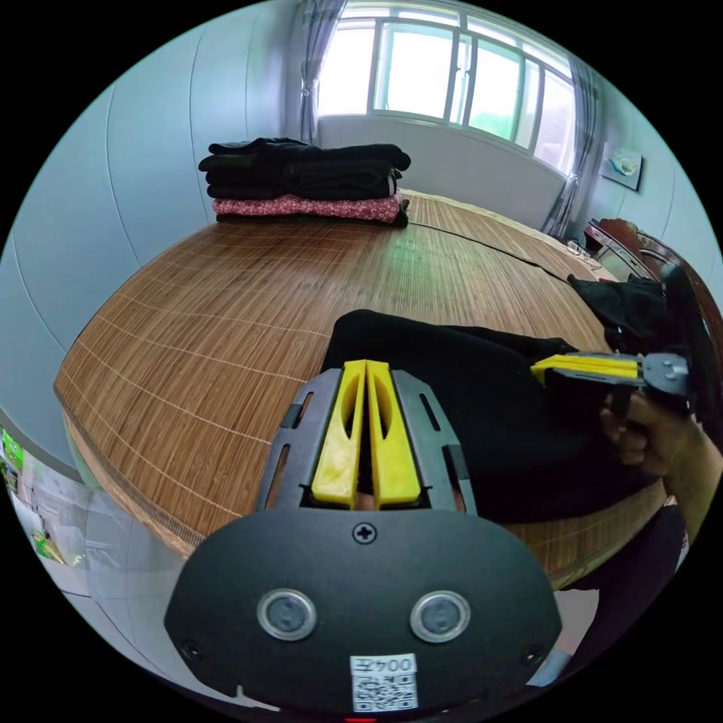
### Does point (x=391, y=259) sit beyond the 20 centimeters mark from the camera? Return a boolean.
True

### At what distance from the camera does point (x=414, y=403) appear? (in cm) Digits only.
9.3

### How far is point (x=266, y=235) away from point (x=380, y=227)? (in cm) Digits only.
27.6

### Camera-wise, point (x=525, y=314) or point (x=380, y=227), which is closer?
point (x=525, y=314)

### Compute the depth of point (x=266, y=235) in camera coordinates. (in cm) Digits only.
40.9

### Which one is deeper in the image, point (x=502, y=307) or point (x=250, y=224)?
point (x=250, y=224)

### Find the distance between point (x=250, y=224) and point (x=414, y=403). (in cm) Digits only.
65.0

